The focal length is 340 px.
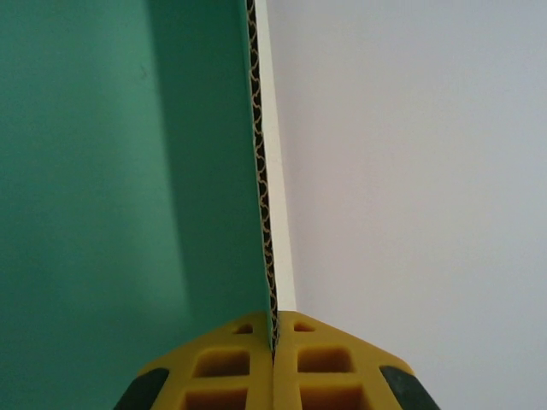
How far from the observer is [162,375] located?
0.062 metres

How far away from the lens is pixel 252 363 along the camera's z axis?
66mm

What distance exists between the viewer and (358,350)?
69 mm

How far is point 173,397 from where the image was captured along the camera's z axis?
5.5 centimetres

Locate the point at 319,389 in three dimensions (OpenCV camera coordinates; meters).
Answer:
(0.008, 0.033, 0.059)

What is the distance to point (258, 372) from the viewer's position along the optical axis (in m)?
0.062

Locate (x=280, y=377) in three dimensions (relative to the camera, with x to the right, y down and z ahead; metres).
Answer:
(0.001, 0.031, 0.060)

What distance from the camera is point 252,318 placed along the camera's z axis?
8.7cm

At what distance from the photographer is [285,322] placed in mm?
81

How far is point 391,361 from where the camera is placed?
0.065 meters

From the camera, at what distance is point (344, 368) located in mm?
70

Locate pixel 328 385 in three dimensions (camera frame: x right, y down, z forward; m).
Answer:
(0.010, 0.032, 0.059)
